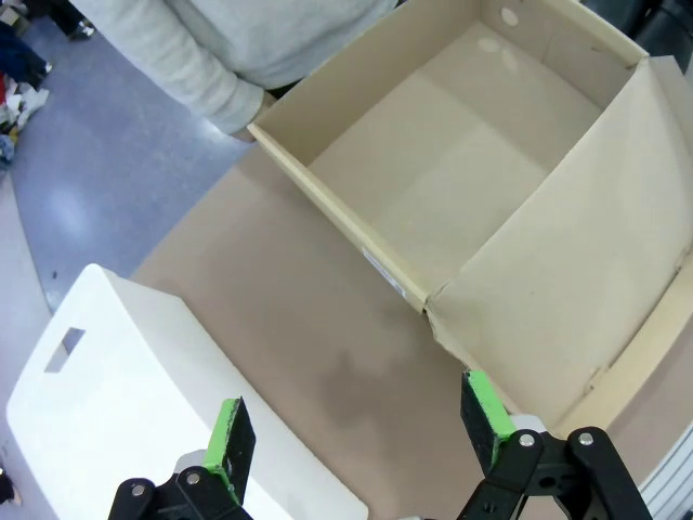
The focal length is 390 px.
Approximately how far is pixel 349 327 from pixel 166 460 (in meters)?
0.263

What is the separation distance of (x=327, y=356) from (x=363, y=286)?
8.1cm

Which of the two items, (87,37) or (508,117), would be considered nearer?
(508,117)

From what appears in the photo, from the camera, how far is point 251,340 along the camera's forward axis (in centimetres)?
41.4

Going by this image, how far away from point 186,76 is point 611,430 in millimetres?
627

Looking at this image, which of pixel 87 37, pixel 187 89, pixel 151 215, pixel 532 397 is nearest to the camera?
pixel 532 397

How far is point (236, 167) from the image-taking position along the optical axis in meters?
0.454

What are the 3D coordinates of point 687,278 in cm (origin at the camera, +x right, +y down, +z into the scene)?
(36.7, 1.4, 30.9)

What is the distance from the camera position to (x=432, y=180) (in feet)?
1.318

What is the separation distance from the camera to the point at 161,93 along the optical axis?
1744mm

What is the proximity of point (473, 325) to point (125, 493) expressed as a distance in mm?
246

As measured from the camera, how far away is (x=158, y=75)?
40.2cm

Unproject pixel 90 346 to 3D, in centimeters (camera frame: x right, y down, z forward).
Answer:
(-27.7, 8.6, 35.6)

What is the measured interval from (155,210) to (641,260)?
1758mm

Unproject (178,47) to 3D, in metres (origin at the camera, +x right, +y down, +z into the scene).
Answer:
(-0.198, -0.257, 0.383)

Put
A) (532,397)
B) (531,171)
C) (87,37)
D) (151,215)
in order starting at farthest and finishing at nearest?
(87,37) → (151,215) → (531,171) → (532,397)

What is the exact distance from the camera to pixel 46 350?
12.68 inches

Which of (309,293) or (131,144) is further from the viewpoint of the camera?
(131,144)

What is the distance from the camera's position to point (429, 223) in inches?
15.54

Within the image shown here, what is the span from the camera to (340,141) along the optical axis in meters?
0.431

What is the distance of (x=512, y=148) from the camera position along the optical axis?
0.390 meters

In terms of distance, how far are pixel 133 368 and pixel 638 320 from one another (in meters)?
0.536

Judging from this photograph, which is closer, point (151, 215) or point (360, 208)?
point (360, 208)
